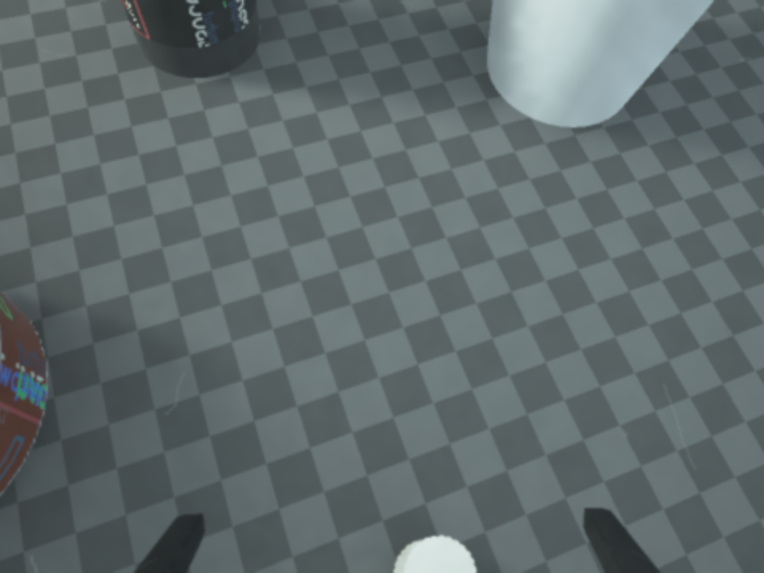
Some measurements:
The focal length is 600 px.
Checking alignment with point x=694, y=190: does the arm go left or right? Right
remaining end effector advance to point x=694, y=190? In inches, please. 4.6 inches
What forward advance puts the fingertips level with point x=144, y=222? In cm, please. 9.2 centimetres
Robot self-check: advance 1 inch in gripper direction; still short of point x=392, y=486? Yes
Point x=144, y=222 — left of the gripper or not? Yes
